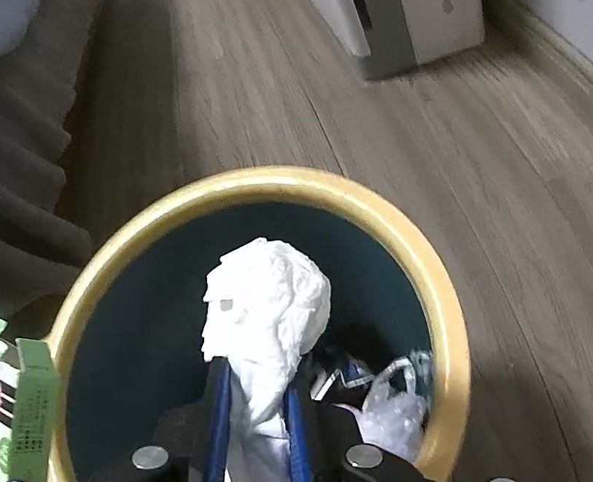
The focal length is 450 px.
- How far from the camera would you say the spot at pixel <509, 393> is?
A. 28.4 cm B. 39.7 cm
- B
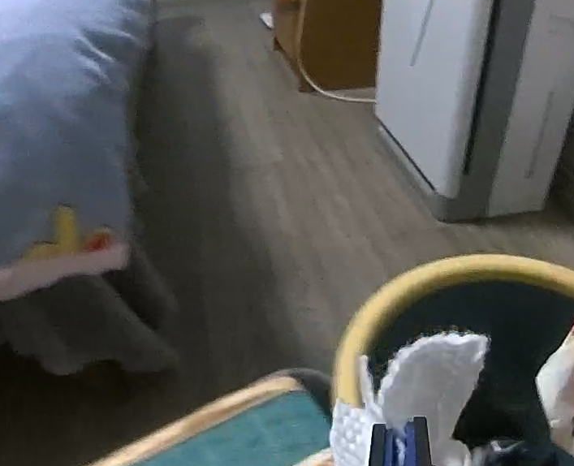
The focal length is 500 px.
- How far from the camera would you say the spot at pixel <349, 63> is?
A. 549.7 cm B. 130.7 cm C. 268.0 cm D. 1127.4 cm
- B
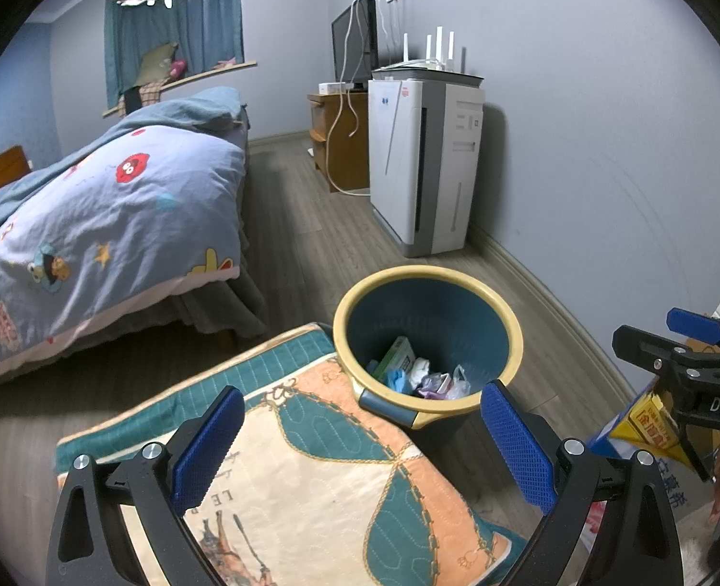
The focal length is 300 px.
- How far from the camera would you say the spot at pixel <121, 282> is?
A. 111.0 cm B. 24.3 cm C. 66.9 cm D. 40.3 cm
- D
